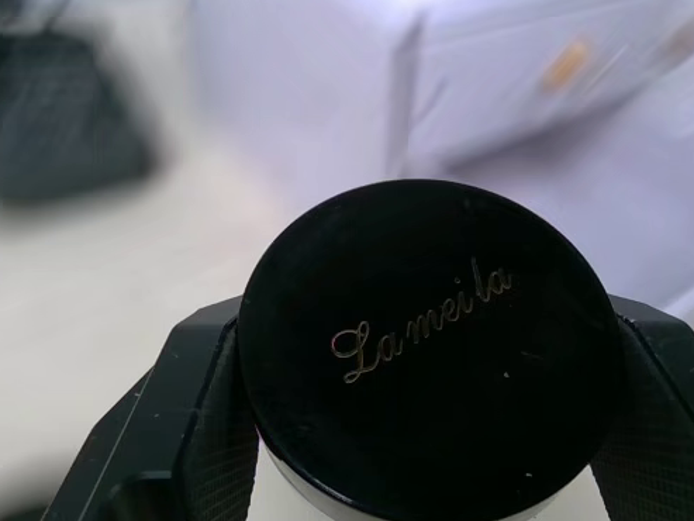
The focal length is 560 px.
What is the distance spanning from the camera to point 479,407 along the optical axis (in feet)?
0.232

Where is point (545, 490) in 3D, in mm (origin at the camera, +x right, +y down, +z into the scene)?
(24, 27, 65)

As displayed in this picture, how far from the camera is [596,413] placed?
0.227 feet

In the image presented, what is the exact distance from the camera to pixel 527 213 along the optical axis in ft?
0.268

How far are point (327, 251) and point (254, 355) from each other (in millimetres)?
18

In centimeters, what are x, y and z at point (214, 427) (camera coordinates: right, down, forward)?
(-1.5, 1.9, 6.5)

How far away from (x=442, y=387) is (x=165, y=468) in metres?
0.035

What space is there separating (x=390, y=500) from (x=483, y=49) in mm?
175

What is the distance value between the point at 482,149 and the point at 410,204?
0.159 metres

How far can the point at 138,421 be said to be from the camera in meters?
0.062

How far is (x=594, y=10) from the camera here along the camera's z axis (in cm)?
22.1

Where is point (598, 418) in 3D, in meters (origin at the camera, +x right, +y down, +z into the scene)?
(0.032, 0.020, 0.069)

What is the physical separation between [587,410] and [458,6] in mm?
156

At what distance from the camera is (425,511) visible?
0.064 metres

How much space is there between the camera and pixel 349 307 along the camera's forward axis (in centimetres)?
7.6

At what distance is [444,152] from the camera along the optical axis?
21.5 cm

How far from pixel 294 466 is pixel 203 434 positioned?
0.47 inches

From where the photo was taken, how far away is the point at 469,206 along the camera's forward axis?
3.22 inches
